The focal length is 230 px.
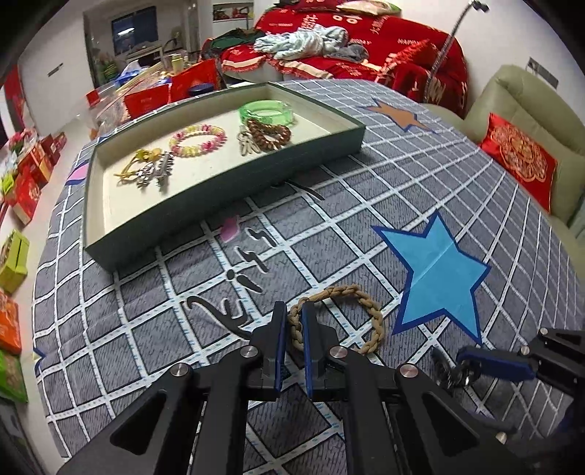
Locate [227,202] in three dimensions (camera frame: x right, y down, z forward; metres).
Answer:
(-0.055, -0.039, 0.177)

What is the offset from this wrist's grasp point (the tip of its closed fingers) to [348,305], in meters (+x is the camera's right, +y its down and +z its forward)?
(0.035, 0.001, 0.010)

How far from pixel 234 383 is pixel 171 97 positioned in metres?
0.742

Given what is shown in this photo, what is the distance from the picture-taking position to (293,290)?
0.143 meters

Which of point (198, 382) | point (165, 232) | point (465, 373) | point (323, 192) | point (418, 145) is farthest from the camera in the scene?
point (418, 145)

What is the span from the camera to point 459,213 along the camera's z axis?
201 mm

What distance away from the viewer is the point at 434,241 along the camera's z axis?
176mm

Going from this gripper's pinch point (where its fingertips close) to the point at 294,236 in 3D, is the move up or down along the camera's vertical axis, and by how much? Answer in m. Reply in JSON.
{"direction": "up", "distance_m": 0.045}

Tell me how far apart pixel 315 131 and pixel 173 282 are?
23.9cm

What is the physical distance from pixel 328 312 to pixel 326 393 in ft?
0.239

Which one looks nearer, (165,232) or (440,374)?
(440,374)

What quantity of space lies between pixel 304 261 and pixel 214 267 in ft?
0.205

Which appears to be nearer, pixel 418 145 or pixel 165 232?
pixel 165 232

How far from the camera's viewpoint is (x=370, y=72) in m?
0.913

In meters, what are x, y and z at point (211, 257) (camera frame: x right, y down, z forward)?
(-0.059, 0.005, 0.153)

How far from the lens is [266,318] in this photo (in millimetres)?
132

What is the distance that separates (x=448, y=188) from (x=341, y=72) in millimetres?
1147

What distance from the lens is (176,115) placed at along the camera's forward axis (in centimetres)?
24.8

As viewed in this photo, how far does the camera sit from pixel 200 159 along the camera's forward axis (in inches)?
8.27

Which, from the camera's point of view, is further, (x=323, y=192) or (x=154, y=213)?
(x=323, y=192)

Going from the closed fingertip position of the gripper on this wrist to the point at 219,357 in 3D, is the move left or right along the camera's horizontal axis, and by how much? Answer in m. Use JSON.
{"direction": "left", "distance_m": 0.044}

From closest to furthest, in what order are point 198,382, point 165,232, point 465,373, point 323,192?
point 198,382
point 465,373
point 165,232
point 323,192

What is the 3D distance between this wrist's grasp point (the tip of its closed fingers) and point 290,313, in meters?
0.004

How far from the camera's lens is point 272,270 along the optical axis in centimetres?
15.0

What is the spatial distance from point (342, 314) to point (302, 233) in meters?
0.066

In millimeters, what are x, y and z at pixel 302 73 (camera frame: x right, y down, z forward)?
(44, -1099, 1088)

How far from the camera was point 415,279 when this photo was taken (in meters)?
0.154
